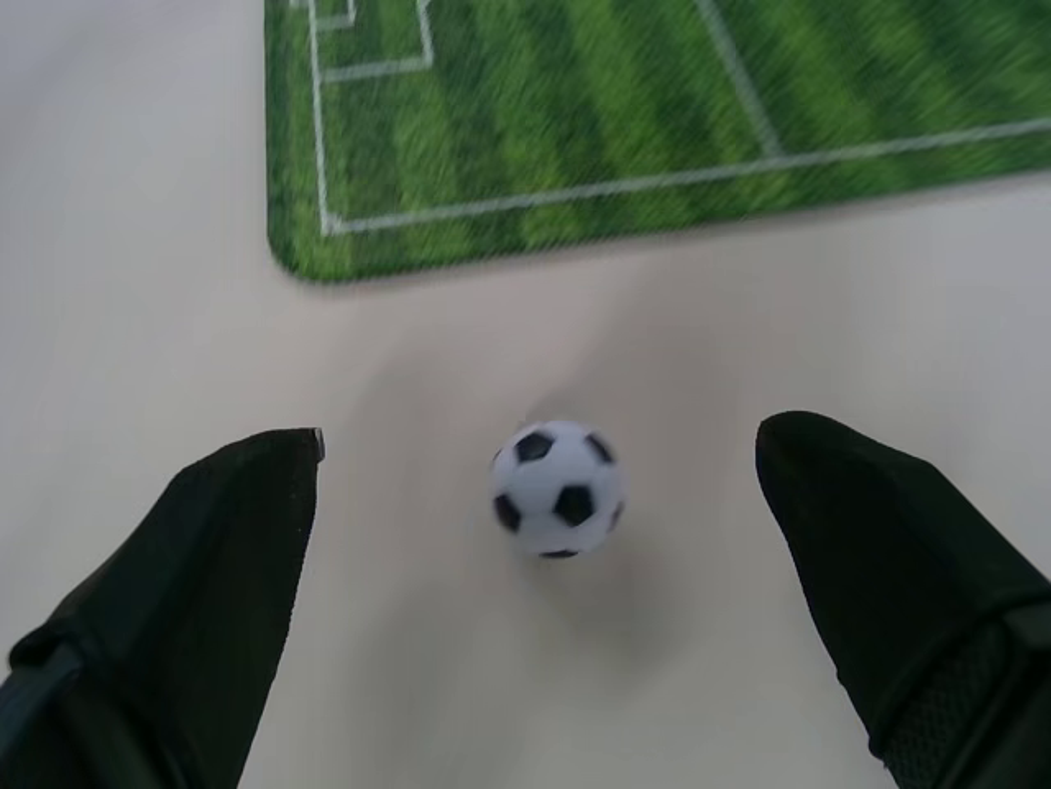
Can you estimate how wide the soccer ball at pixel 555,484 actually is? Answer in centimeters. I'd estimate 2.1 cm.
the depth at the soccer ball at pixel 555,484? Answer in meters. It's 0.107 m away.
